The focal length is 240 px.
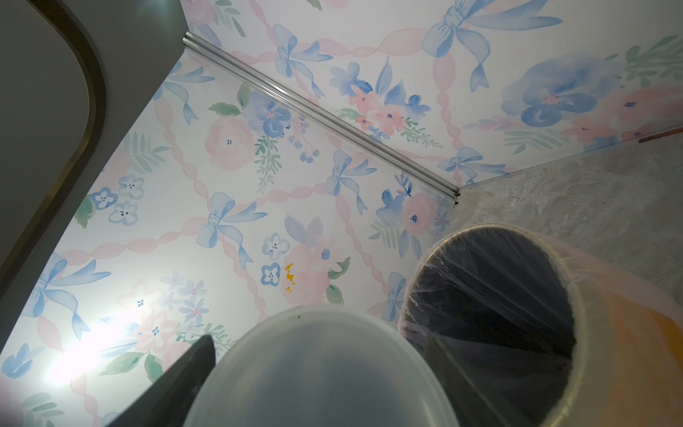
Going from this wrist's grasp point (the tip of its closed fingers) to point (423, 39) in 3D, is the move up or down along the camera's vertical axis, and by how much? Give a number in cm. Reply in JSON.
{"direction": "up", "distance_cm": 35.2}

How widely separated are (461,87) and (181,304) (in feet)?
2.610

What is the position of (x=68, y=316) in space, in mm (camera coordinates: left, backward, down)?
(588, -543, 219)

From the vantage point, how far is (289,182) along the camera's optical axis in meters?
0.715

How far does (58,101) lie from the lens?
147.8cm

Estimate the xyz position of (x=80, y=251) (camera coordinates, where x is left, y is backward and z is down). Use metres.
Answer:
(0.571, -0.553, 0.080)

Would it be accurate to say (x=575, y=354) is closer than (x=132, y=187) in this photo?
Yes

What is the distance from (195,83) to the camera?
0.682 meters

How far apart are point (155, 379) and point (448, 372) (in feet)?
2.456

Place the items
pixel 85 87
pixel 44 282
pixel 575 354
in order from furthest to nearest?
pixel 85 87 > pixel 44 282 > pixel 575 354

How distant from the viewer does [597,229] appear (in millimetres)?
408

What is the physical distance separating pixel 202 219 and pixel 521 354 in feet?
2.263

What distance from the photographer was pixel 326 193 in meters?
0.742

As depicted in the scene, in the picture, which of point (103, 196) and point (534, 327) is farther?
point (103, 196)

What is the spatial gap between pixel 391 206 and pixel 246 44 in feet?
1.980

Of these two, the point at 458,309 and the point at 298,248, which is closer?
the point at 458,309

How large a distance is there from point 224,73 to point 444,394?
2.766 feet

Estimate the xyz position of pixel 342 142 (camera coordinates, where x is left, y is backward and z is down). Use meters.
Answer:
(-0.050, -0.776, -0.215)

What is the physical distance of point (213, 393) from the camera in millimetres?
77

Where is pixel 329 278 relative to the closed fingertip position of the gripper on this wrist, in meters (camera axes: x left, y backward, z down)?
(-0.006, -0.615, 0.128)

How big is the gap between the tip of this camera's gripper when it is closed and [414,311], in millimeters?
310

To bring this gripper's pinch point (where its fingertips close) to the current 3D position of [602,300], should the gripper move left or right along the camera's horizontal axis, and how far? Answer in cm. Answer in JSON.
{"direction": "right", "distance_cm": 21.0}

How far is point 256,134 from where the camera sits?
0.708 metres

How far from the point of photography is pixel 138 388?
1.872 ft

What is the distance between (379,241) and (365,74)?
0.447 m

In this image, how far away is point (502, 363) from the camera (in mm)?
325

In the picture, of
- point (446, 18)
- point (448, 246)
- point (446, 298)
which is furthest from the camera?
point (446, 18)
